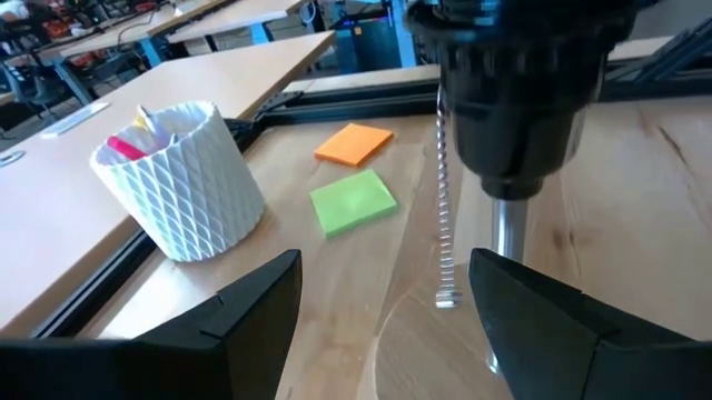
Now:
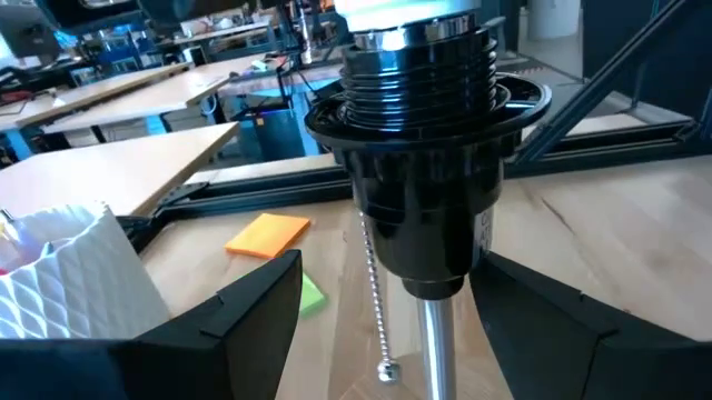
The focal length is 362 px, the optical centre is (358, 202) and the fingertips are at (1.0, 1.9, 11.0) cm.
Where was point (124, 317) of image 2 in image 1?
[231, 201]
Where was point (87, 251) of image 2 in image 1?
[202, 143]
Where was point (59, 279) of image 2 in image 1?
[183, 164]
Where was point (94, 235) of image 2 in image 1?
[206, 130]
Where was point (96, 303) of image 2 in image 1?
[209, 188]
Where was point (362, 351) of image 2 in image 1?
[425, 256]
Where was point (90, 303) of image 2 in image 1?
[205, 187]
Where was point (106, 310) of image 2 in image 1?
[217, 195]
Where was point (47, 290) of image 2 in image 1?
[176, 172]
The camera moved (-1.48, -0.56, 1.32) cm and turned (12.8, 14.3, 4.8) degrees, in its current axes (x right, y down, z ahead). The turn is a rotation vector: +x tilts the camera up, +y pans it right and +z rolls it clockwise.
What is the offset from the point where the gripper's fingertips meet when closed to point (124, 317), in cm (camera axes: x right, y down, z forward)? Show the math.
Same point in image 1: (231, 201)
Lens distortion: small, but there's too little parallax to triangulate reliably
Estimated depth ≈ 27.8 cm
Right of the camera ≈ -18.2 cm
Down from the camera ≈ 8.9 cm
Offset = (right, down, depth) - fingertips = (-18.2, 8.9, 27.8) - (1.0, 1.9, 11.0) = (-19.2, 7.0, 16.8) cm
Between the fingers? no
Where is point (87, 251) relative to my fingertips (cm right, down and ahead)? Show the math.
Same point in image 1: (202, 143)
Lens distortion: small
Without the rotation = (202, 143) rotated by (-12.8, -14.3, -4.8) degrees = (79, 241)
Disparity in y = 241 - 251 = -10 px
Pixels from centre = 241 - 202 = 39 px
Depth = (focal length * move down - pixels from centre * move ahead) / disparity = (362 * (-0.56) - 39 * 1.32) / (-10) = (-202.72 - 51.48) / (-10) = -254.2 / (-10) = 25.4 cm
Right of the camera ≈ -19.3 cm
Down from the camera ≈ 3.5 cm
Offset = (right, down, depth) - fingertips = (-19.3, 3.5, 25.4) - (1.0, 1.9, 11.0) = (-20.3, 1.6, 14.4) cm
Between the fingers? no
